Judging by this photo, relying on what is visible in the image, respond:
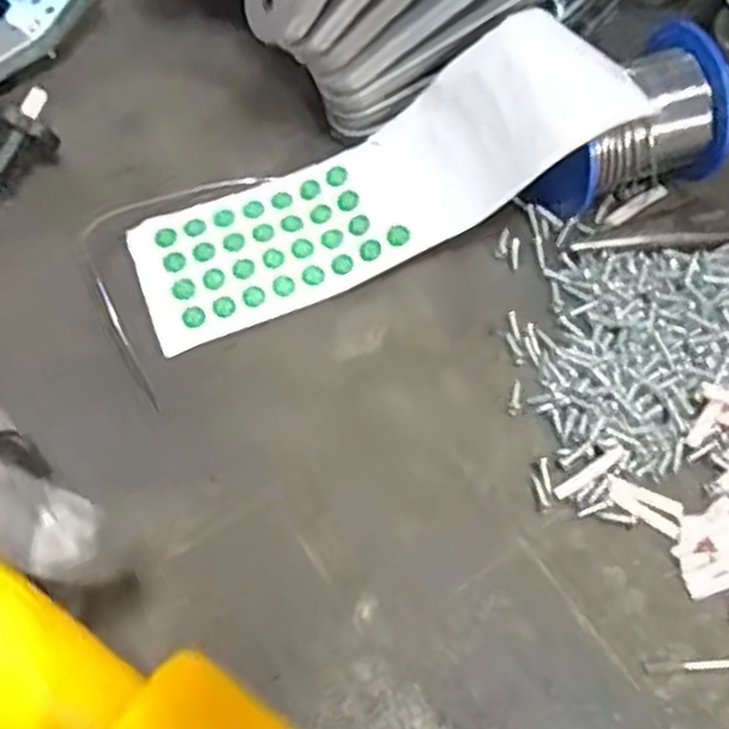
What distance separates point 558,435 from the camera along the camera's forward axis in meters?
0.323

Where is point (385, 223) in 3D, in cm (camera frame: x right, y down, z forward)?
(0.8, -5.8, 34.8)

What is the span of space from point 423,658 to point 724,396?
0.148 metres

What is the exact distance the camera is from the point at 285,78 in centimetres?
39.9

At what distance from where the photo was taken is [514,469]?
1.056ft

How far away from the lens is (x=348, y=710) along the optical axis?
0.287 metres

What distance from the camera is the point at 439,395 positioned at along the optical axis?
33.6 centimetres

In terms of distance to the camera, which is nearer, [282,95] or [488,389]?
[488,389]

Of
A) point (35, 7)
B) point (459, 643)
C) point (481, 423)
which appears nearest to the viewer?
point (459, 643)

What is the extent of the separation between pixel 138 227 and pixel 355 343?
10.6cm

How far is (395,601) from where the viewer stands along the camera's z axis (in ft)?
0.998

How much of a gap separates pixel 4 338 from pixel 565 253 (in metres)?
0.232

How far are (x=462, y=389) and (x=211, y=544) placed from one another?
4.49 inches

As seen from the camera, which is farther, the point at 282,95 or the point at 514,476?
the point at 282,95

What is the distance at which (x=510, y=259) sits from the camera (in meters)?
0.356

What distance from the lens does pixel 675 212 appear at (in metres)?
0.350

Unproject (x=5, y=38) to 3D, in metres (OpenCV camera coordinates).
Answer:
(-0.163, -0.148, 0.371)

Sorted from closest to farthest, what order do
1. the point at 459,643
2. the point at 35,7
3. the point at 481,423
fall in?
1. the point at 459,643
2. the point at 481,423
3. the point at 35,7

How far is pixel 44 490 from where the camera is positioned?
0.219 meters

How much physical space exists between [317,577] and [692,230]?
0.203m

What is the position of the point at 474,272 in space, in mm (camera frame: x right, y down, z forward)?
(45, -39, 355)

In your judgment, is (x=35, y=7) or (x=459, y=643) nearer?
(x=459, y=643)

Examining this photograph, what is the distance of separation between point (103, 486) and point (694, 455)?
0.728 ft
